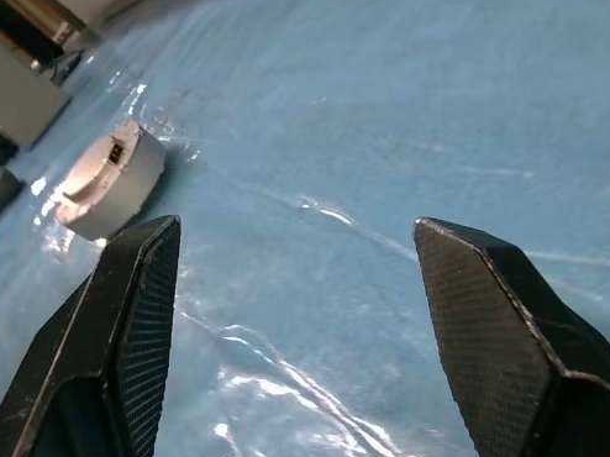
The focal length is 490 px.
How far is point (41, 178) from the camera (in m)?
0.650
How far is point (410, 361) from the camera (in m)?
0.145
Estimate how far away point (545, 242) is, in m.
0.140
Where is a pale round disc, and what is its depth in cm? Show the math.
Position in the image: (111, 179)
Endpoints: (71, 229), (151, 135)
Apparent size = √((151 − 71)² + (229 − 135)²) = 123 px
True size ≈ 8.7 cm
Distance = focal length × true size ÷ apparent size = 490 × 8.7 ÷ 123 = 34.7 cm
